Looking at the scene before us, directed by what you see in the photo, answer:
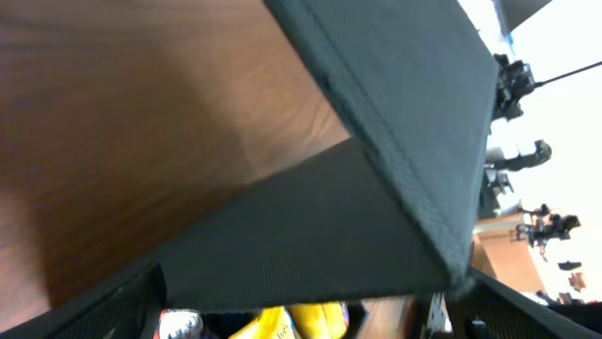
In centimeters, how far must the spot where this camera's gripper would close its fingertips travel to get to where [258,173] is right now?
28.6

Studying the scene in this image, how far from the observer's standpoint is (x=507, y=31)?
1.541 meters

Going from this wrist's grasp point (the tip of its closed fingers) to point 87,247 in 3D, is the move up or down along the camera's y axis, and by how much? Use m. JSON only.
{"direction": "down", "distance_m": 0.023}

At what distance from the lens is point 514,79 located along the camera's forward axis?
4.209ft

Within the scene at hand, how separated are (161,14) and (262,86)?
14.6cm

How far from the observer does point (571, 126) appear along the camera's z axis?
238.7 centimetres

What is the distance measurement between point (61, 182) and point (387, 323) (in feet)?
1.601

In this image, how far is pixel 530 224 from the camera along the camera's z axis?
200.0 cm

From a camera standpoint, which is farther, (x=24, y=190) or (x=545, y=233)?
(x=545, y=233)

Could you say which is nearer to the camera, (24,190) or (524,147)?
(24,190)

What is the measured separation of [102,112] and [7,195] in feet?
0.300

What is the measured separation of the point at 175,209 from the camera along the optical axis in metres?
0.284

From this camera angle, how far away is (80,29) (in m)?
0.263

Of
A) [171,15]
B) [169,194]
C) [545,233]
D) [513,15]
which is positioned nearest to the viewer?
[169,194]

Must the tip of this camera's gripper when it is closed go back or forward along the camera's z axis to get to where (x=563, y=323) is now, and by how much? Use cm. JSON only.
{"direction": "back", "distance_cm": 3.7}

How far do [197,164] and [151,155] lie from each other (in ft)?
0.150

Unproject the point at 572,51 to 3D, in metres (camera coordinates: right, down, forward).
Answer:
(2.190, -0.967, 2.462)

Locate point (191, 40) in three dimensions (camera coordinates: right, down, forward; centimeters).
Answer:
(-12.9, -14.9, 35.0)

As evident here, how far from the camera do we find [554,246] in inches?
79.41

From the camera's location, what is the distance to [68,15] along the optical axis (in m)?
0.259

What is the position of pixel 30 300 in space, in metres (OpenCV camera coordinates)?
(-0.176, 0.084, 0.195)

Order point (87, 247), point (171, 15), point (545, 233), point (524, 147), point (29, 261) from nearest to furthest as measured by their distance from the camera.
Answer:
point (29, 261) < point (87, 247) < point (171, 15) < point (524, 147) < point (545, 233)

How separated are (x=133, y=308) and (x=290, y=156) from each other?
35.3cm

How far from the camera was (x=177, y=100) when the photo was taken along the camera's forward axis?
0.316 meters

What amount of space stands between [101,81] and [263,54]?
0.234 meters

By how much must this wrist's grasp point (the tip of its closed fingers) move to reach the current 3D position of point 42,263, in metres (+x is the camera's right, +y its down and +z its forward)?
(-0.175, 0.029, 0.109)

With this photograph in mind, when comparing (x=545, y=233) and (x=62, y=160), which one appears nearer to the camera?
(x=62, y=160)
